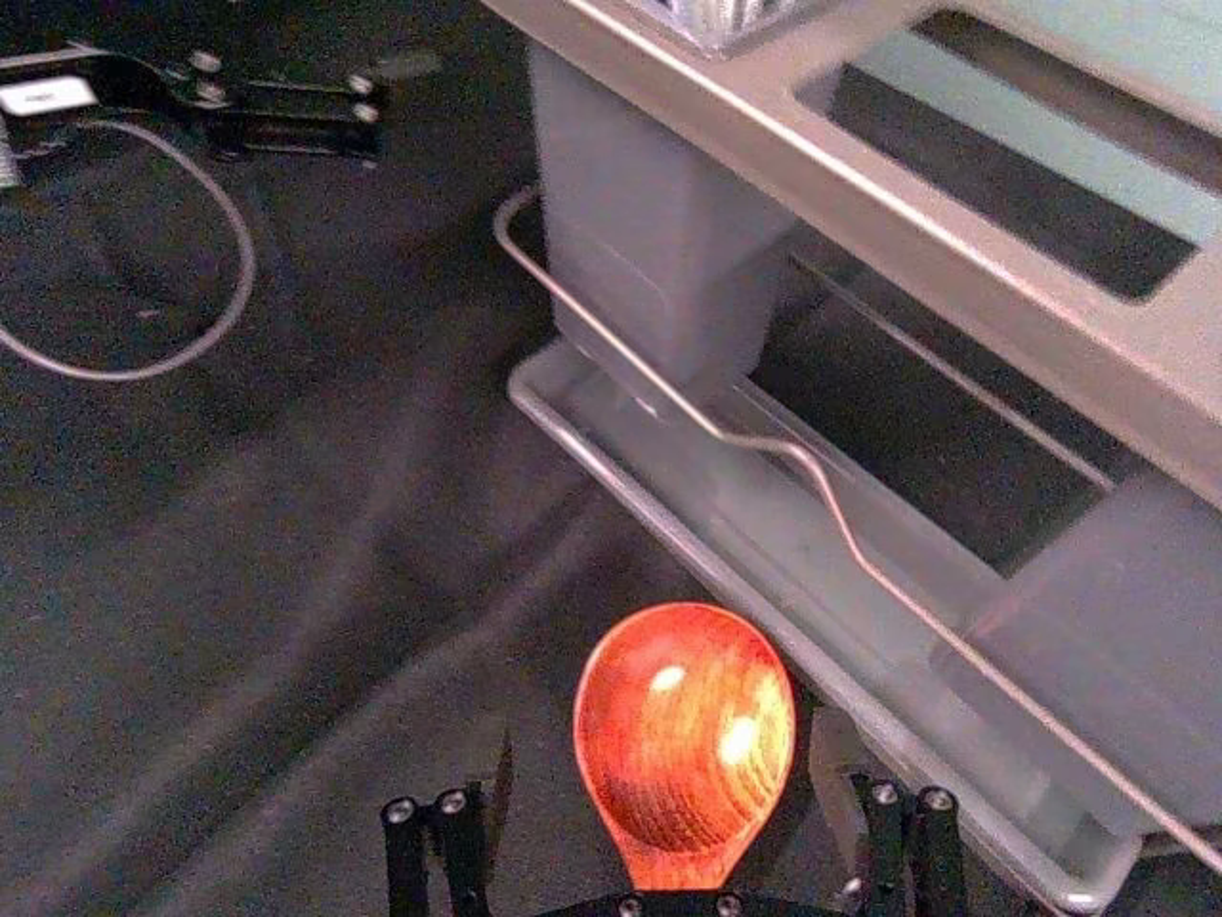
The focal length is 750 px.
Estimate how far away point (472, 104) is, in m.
0.38
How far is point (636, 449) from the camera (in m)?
0.27
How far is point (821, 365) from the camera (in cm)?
30.3
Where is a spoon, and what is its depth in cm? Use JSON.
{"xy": [684, 698], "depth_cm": 21.3}
